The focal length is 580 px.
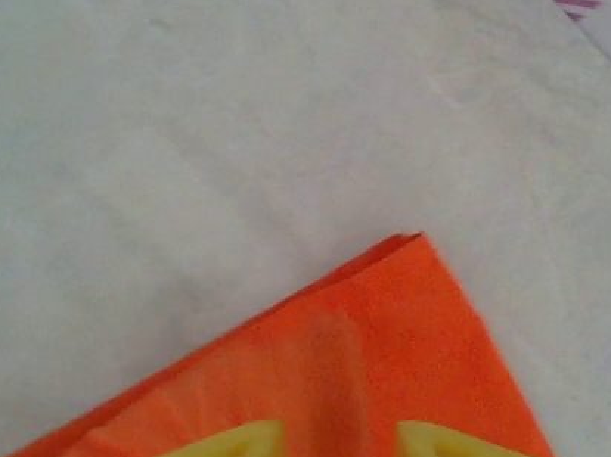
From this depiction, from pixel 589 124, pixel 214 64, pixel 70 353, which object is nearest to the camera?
pixel 70 353

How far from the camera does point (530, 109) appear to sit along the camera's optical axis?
0.907 ft

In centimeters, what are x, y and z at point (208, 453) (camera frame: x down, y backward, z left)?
(3.1, -7.9, 1.3)

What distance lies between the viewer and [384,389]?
0.796 ft

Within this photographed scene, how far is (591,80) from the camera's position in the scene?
28.5 cm

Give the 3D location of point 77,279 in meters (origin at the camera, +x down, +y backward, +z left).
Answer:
(0.020, -0.230, 0.089)

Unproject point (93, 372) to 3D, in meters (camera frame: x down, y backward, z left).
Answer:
(0.056, -0.227, 0.082)

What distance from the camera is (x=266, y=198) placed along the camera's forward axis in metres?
0.248

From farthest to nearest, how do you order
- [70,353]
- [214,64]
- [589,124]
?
1. [589,124]
2. [214,64]
3. [70,353]

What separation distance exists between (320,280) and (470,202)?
7.9 cm

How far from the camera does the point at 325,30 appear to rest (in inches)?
10.32

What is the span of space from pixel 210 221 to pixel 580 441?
19.6 centimetres

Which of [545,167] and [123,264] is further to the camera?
[545,167]

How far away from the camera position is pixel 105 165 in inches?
9.35

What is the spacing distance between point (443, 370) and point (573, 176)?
0.381 feet

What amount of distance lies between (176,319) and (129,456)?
0.054 metres

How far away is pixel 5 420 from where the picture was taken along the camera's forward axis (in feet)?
0.720

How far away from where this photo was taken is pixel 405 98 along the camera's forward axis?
26.5 centimetres

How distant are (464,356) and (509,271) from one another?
0.151 ft

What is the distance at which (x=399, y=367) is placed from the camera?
0.244m

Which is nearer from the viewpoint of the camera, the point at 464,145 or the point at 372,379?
the point at 372,379

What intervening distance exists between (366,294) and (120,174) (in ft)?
0.368

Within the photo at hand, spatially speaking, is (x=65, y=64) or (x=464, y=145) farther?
(x=464, y=145)
